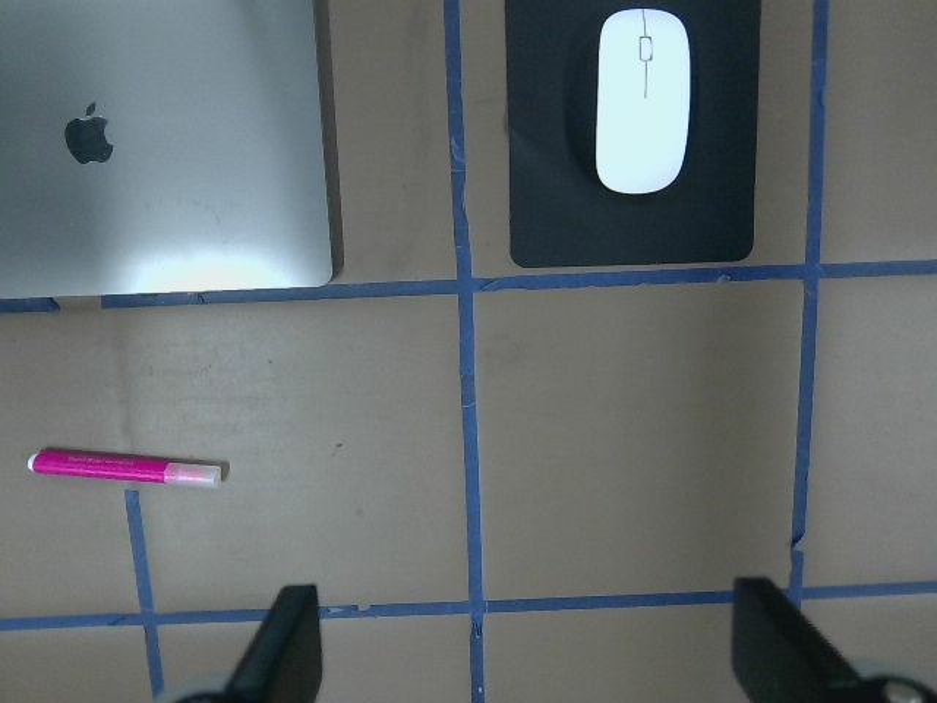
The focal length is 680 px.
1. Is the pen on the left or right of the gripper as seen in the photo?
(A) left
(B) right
(A)
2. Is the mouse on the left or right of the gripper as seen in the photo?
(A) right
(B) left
(A)
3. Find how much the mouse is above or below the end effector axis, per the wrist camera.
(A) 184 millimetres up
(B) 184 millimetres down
(A)
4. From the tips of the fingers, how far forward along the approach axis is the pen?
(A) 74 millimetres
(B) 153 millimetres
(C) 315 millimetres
(C)
